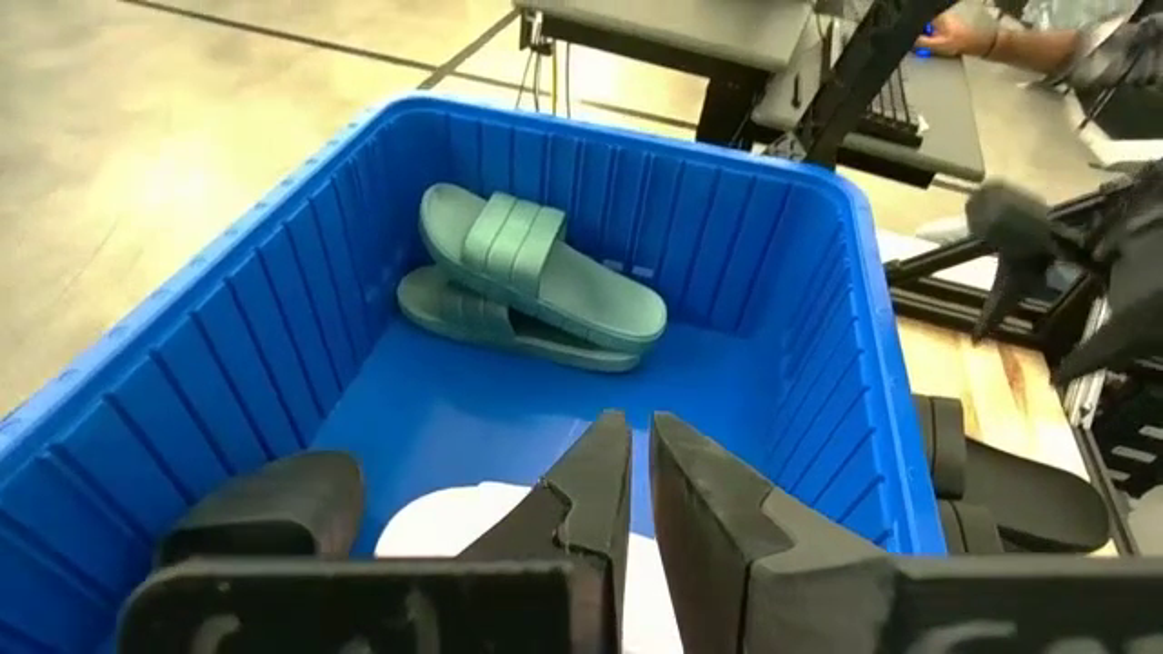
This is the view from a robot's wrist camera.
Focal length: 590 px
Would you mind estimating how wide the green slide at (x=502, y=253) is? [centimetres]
Approx. 9.7 centimetres.
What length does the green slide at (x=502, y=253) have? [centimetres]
Approx. 25.1 centimetres.
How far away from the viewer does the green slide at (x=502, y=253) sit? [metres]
Approx. 0.518 metres.
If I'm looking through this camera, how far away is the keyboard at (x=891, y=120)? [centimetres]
Approx. 86.4 centimetres.
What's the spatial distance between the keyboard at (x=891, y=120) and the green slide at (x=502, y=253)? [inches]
Approx. 26.5 inches.
